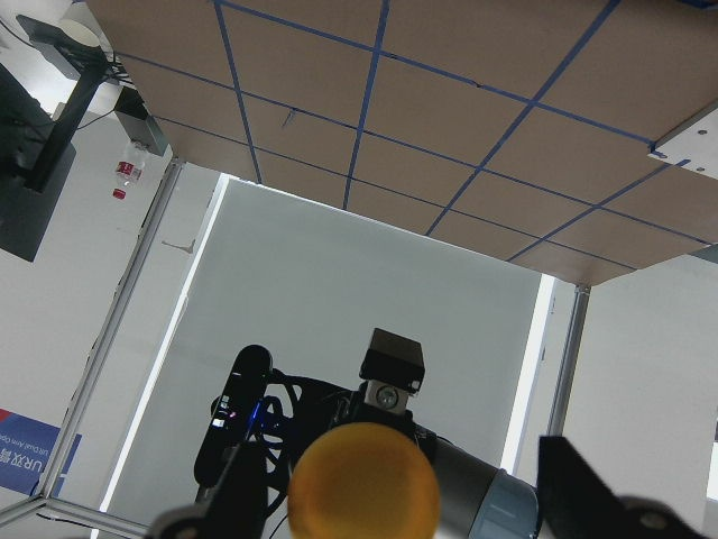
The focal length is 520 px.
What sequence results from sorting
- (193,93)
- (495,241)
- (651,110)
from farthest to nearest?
1. (495,241)
2. (193,93)
3. (651,110)

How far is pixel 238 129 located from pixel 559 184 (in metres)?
0.677

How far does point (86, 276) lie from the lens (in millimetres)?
2447

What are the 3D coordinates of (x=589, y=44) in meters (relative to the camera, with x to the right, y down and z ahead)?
(0.275, -0.271, 0.628)

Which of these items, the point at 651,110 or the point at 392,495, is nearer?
the point at 392,495

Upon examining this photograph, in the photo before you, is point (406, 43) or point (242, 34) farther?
point (242, 34)

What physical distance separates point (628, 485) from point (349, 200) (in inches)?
83.21

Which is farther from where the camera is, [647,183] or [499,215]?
[499,215]

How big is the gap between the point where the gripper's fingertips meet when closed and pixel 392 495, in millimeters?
21

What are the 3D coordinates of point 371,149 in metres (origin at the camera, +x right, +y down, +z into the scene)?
(0.021, -0.241, 1.054)

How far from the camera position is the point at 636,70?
2.119ft

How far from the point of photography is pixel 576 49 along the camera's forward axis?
2.112ft

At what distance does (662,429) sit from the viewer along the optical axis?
255.5cm

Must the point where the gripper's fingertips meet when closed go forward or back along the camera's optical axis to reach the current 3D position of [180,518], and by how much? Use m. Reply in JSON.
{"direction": "back", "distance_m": 0.052}

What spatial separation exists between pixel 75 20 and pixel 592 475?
107.1cm

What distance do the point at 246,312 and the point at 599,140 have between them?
6.408ft

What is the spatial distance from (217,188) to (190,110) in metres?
1.484

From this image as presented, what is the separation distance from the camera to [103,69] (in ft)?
3.772

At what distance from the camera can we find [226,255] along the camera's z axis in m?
2.530

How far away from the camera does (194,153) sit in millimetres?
1355

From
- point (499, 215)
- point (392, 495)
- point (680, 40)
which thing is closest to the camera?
point (392, 495)

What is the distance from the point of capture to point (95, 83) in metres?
1.152

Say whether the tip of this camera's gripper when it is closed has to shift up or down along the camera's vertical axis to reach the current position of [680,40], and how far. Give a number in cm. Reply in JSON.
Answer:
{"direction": "up", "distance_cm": 31.5}

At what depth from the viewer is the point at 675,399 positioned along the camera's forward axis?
101.93 inches

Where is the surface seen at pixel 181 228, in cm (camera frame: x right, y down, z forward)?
(-86.9, -19.8, 251.9)

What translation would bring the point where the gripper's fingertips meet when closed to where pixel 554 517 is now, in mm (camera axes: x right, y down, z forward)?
(39, 7, -24)

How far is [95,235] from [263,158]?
1605mm
